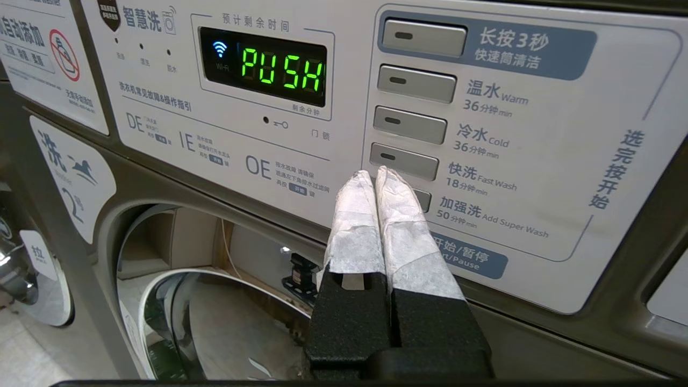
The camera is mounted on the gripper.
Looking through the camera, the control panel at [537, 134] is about 12.6 cm away.
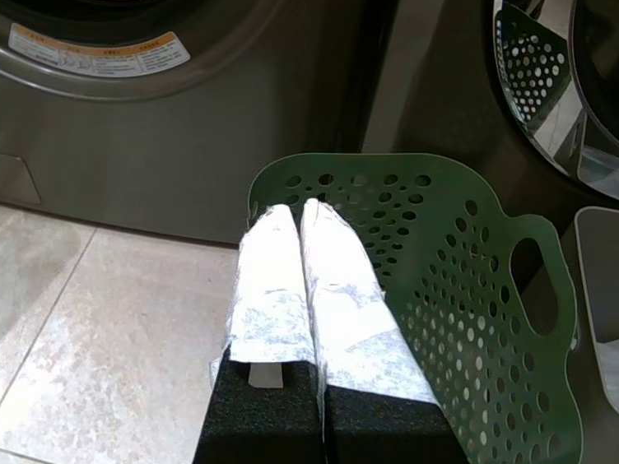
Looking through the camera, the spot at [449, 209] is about 68.8 cm away.
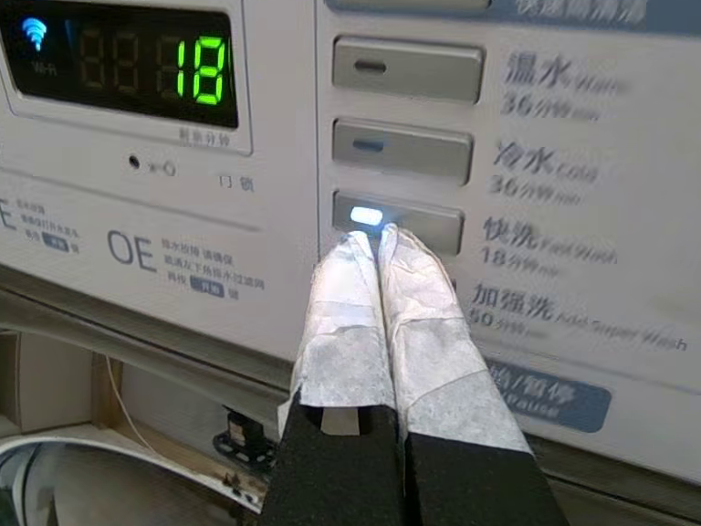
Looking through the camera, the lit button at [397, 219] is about 13.3 cm away.
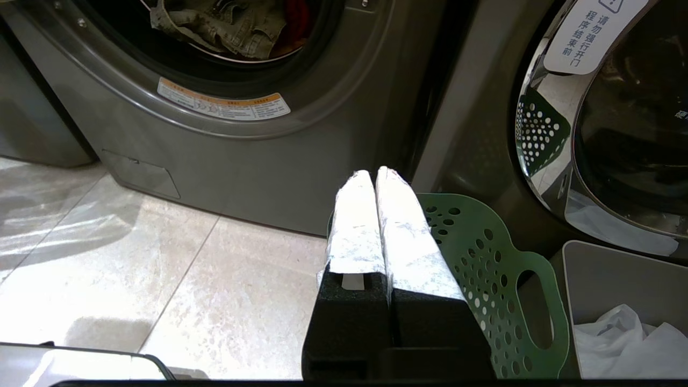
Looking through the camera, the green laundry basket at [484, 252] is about 59.4 cm away.
